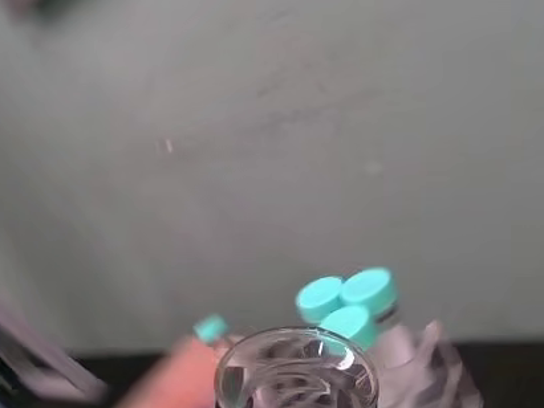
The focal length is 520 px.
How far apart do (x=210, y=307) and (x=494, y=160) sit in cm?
63.3

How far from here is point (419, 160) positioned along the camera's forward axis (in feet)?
2.178

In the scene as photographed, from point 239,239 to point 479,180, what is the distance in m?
0.411

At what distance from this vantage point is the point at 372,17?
0.597 m

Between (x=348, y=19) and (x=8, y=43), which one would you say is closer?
(x=348, y=19)

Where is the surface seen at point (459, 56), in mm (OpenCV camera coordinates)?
(206, -163, 577)

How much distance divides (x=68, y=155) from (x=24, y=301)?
669 millimetres

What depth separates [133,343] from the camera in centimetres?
128.9

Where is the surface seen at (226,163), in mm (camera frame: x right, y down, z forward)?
(-72, -64, 819)

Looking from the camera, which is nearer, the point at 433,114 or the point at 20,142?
the point at 433,114

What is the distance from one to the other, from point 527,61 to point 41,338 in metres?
0.633

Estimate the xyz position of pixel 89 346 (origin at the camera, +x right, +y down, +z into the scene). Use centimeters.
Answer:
(-50.3, 39.3, 142.1)

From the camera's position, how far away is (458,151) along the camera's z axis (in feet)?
2.082

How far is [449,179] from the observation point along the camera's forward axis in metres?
0.659

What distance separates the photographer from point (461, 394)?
0.361 m

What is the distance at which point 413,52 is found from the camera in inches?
23.52

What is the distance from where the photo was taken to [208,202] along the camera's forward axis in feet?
2.900

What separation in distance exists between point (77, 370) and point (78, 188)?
0.492 metres

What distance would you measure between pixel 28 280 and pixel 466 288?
112.6 centimetres

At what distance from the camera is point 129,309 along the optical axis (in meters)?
1.206

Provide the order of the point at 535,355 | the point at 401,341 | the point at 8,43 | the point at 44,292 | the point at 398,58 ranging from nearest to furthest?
the point at 401,341 < the point at 535,355 < the point at 398,58 < the point at 8,43 < the point at 44,292

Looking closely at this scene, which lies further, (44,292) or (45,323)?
(45,323)

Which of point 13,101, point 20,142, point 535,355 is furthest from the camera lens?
point 20,142
